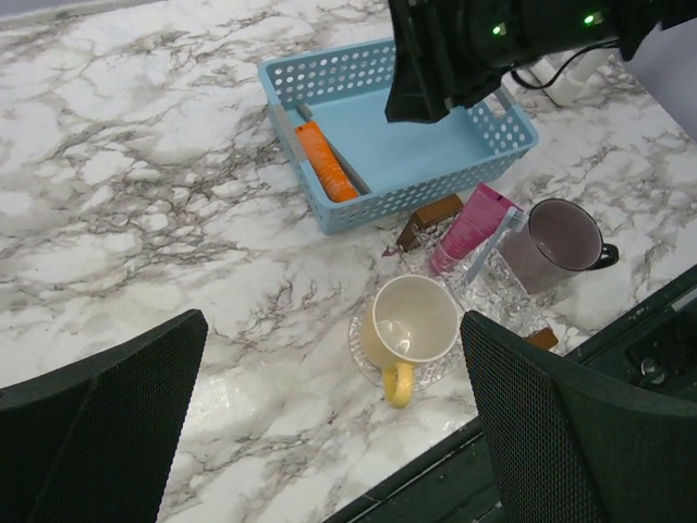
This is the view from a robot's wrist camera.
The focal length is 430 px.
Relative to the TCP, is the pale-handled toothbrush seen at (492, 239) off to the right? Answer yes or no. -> yes
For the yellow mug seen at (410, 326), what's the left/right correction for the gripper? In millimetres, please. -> 70 millimetres to the right
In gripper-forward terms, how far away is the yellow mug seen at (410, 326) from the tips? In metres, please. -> 0.167 metres
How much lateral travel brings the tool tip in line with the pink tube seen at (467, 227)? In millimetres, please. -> 120 millimetres to the right
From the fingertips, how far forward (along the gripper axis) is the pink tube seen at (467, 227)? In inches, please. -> 8.5 inches
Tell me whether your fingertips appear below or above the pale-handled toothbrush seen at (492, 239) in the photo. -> below
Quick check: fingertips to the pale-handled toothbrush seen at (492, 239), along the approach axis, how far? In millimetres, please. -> 181 millimetres
